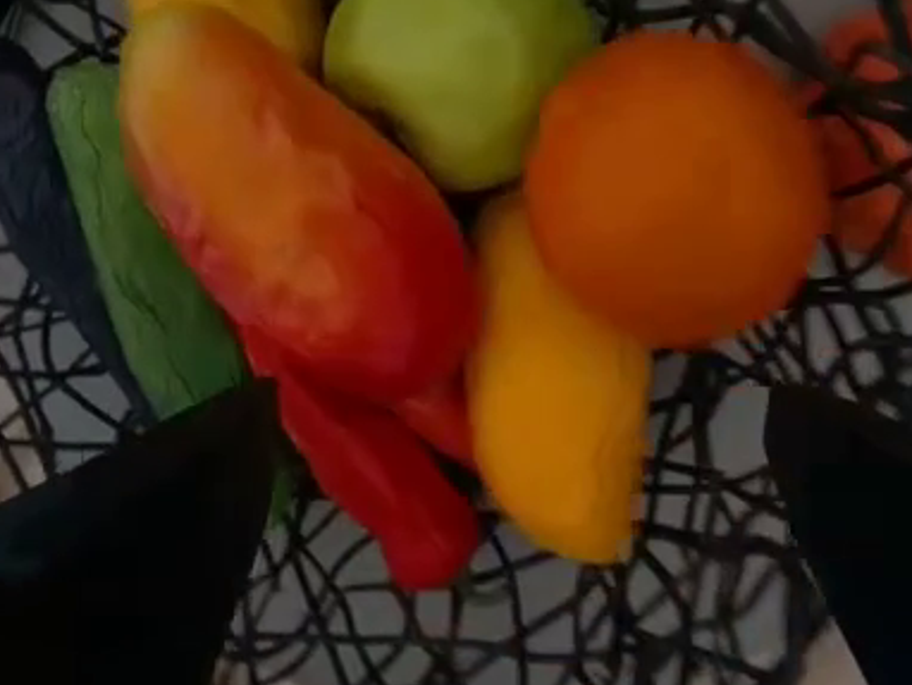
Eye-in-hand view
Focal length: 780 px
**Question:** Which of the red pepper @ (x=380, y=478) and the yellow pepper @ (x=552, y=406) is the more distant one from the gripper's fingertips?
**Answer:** The red pepper.

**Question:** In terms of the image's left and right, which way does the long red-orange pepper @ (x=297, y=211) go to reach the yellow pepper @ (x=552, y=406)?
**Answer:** Right.

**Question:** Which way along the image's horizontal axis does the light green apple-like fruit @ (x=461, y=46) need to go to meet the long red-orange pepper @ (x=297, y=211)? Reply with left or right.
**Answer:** Left.

